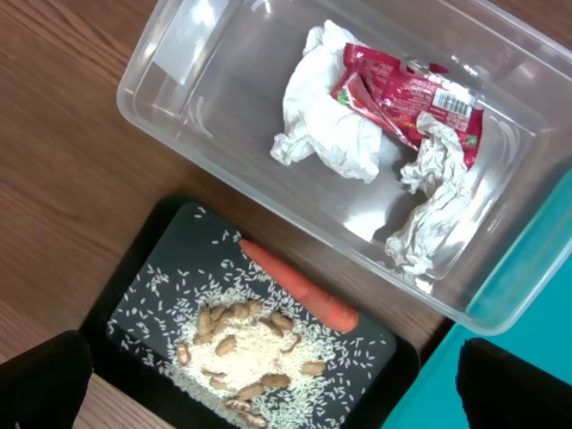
The camera sees the surface at (414, 26) at a depth of 0.33 m.
The depth of the surface at (526, 216) is 0.35 m.
From where the picture was taken, the surface at (242, 100) is about 0.36 m away.
The camera's distance to the surface at (409, 144) comes out to 0.32 m.
Looking through the camera, the surface at (256, 140) is about 0.36 m away.
